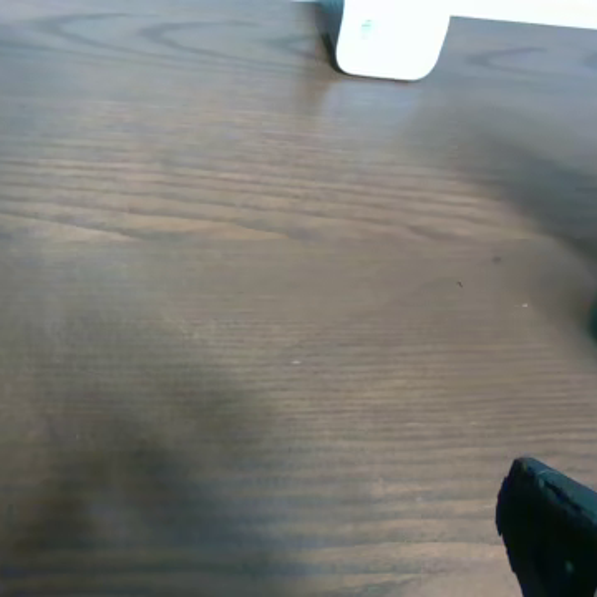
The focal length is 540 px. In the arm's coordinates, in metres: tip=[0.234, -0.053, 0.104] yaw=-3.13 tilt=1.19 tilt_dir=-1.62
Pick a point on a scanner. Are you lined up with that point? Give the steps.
Scanner: at (388, 38)
Going straight down, the gripper lands: below the image
Gap right in the image ≈ 0.129 m
Gap up in the image ≈ 0.400 m
Image right, in the arm's axes = (cos(yaw), sin(yaw)) = (cos(-3.13), sin(-3.13)) = (-1.000, -0.012)
Image up, in the arm's axes = (-sin(yaw), cos(yaw)) = (0.012, -1.000)
Move = gap right * image right + gap up * image up = 0.129 * (-1.000, -0.012) + 0.400 * (0.012, -1.000) = (-0.124, -0.402) m
Target = tip + move = (0.234, -0.053) + (-0.124, -0.402) = (0.110, -0.455) m
Distance to move = sqrt((-0.124)^2 + (-0.402)^2) = 0.421 m
Lined up (within 0.02 m)? 0.421 >= 0.02, so no
